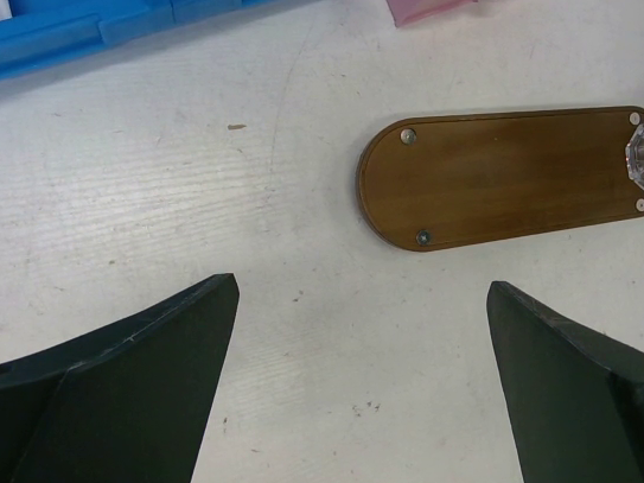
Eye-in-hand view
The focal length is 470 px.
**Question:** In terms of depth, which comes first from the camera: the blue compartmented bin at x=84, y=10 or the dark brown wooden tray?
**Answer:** blue compartmented bin

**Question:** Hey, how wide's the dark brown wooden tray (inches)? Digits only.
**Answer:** 3.9

